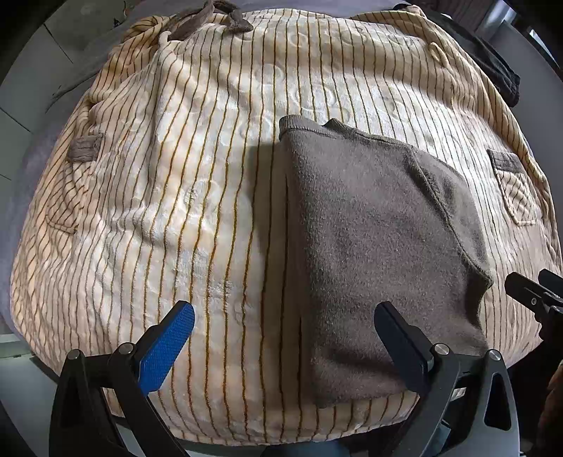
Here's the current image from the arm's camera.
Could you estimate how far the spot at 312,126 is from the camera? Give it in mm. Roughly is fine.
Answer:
259 mm, roughly.
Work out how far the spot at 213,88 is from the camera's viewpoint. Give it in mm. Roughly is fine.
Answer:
Close to 276 mm.
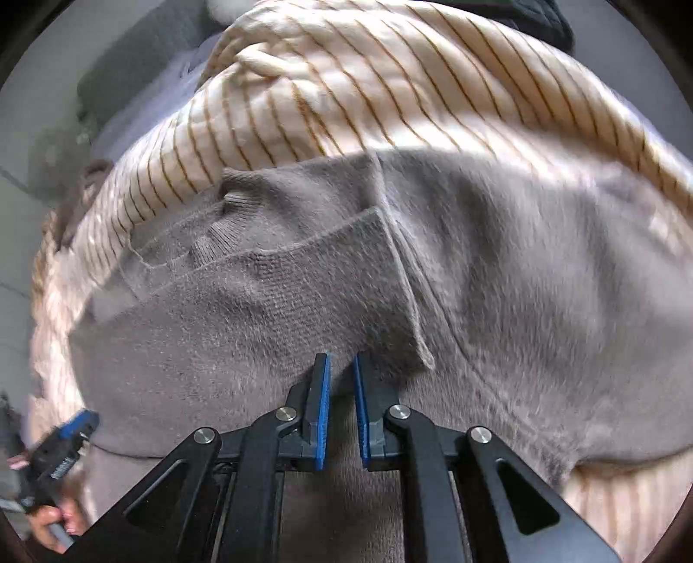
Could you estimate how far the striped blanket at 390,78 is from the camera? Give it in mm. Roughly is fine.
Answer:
134 mm, roughly.
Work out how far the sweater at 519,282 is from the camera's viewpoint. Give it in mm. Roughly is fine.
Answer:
Close to 99 mm.
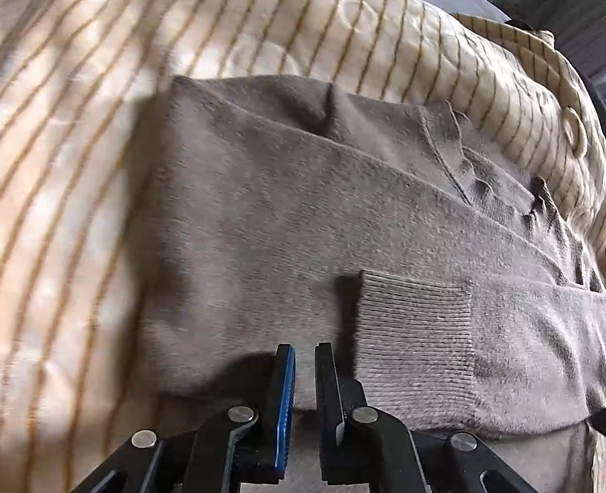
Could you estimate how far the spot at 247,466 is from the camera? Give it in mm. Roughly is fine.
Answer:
60 mm, roughly.
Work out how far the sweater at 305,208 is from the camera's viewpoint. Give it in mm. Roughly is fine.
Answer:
Close to 164 mm.
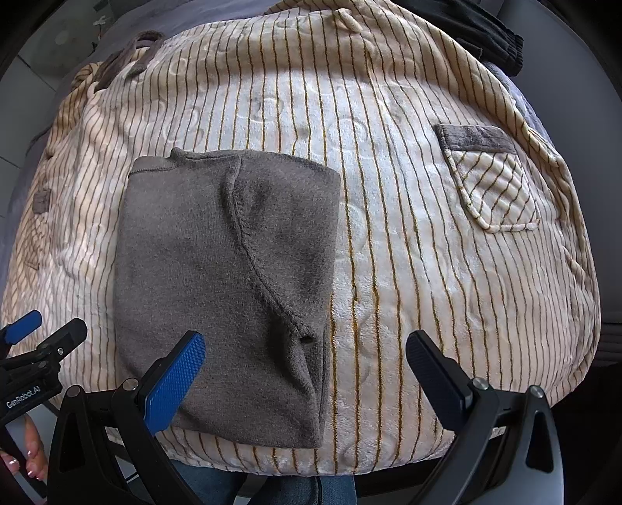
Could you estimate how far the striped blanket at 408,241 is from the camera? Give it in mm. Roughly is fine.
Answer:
232 mm, roughly.
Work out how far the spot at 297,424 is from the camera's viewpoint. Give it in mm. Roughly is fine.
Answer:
Close to 166 mm.
